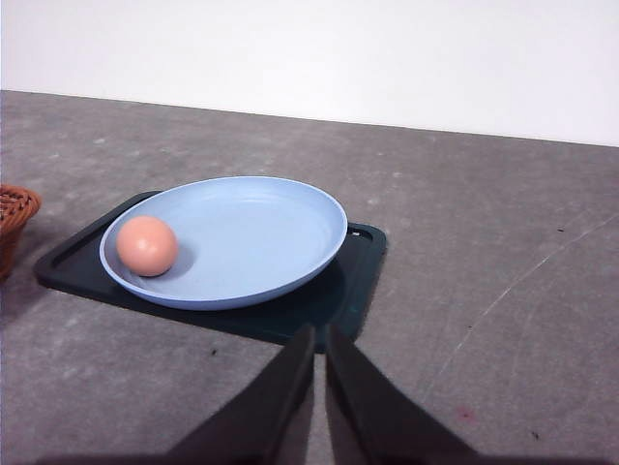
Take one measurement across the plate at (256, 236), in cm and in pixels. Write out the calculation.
Actual size ≈ 18.8 cm
Opposite edges: (102, 263), (346, 223)
Size in pixels = √((346 - 102)² + (263 - 223)²) = 247 px
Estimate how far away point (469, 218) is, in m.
0.452
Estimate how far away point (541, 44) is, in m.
0.606
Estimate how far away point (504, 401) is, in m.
0.260
